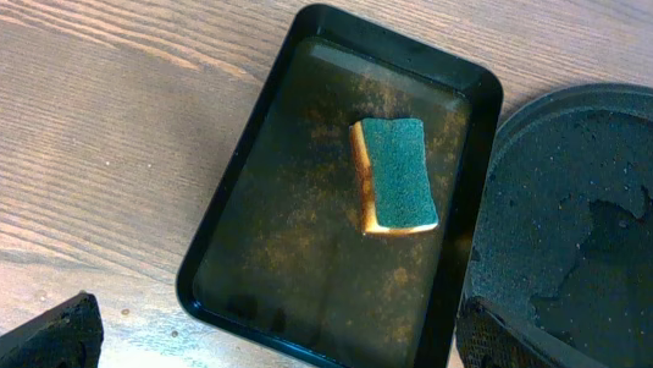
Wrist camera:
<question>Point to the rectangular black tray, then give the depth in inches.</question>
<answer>(252, 201), 12.3 inches</answer>
